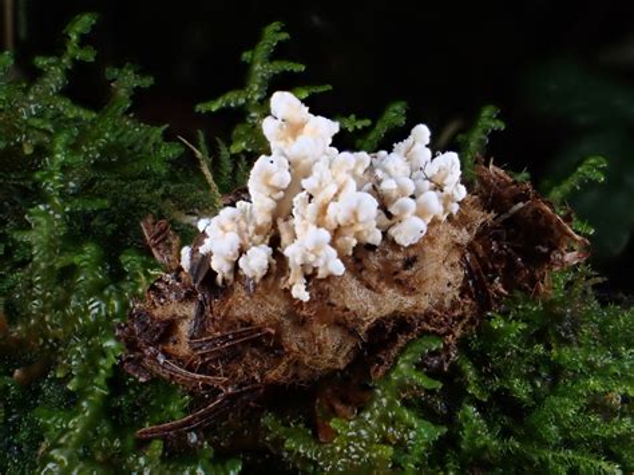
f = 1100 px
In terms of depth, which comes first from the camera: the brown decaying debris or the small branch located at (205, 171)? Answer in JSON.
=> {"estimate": "brown decaying debris"}
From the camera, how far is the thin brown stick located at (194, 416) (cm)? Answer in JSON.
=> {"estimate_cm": 10}
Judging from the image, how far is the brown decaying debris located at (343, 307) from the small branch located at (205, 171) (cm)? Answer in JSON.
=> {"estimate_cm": 3}
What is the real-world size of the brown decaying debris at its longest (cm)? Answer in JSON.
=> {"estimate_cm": 4}
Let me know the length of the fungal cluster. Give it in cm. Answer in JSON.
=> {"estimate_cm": 3}
